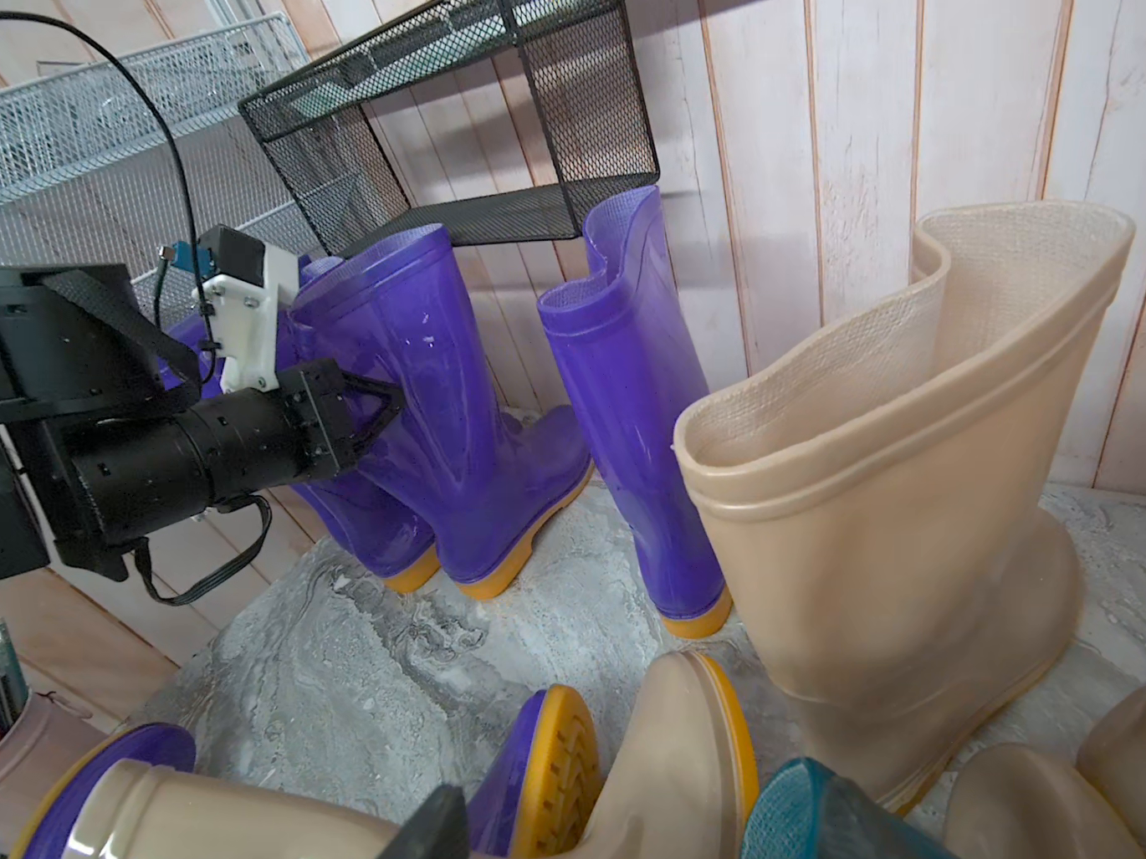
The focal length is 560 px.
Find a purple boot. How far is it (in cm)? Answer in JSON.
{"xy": [482, 475], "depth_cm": 50.1}
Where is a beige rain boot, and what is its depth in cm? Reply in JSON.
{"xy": [1034, 827], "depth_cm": 24.7}
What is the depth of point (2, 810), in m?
0.413
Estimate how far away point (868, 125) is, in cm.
39.4
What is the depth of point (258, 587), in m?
0.704
